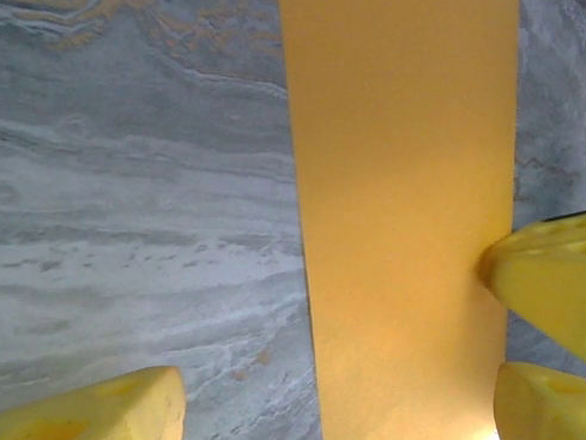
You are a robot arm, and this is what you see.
how far apart the surface at column 215, row 345 and the surface at column 25, row 218
(in cm) A rough figure will do. Leave out the unit.
5

What distance is the surface at column 261, row 345 from the camera at, in cm? A rough figure will do. Leave out the unit.
12

How far are the surface at column 263, row 365 and the surface at column 109, row 174 from each other, in cm? A rough figure will do. Leave out the unit.
6

